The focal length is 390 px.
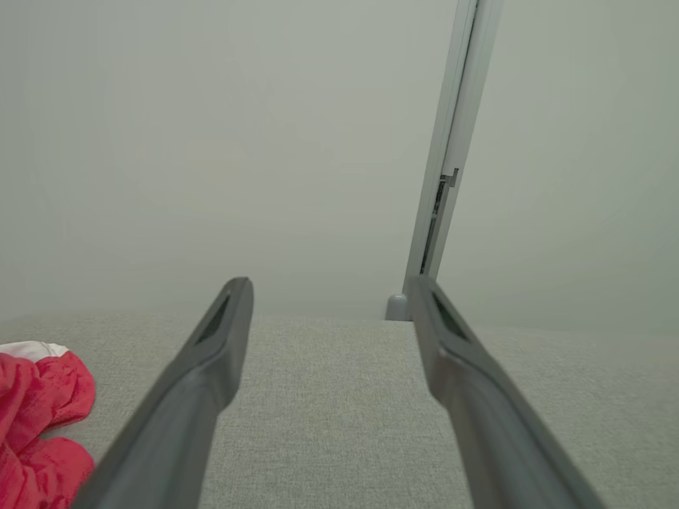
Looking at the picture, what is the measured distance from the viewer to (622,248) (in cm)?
77.9

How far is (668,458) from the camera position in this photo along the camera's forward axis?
291mm

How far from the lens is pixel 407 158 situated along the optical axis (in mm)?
689

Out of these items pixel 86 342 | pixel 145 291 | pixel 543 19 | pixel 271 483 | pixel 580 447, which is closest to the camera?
pixel 271 483

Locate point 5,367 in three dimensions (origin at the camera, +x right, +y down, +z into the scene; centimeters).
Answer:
(-20.4, 6.9, 23.2)

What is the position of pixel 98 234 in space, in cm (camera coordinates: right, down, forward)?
(-43.8, -3.8, 70.6)

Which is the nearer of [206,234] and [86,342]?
[86,342]

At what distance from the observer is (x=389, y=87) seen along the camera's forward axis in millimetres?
644

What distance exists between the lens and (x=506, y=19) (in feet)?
2.01

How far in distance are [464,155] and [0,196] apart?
81.6cm

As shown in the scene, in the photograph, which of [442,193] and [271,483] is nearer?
[271,483]

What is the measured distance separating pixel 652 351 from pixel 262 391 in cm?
46.6

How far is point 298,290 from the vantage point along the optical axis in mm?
773

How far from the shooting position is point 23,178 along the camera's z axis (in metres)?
0.66

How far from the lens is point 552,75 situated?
648 millimetres

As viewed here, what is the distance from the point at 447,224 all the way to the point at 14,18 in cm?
77.5

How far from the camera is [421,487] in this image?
0.25 metres

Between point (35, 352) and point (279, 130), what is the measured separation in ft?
1.55

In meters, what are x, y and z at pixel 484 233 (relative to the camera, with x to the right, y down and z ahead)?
(0.277, -0.042, 0.751)

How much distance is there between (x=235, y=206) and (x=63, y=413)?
0.48 metres

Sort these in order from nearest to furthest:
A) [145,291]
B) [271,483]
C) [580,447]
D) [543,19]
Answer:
[271,483]
[580,447]
[543,19]
[145,291]

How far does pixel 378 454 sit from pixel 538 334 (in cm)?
30.3

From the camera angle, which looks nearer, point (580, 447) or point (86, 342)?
point (580, 447)
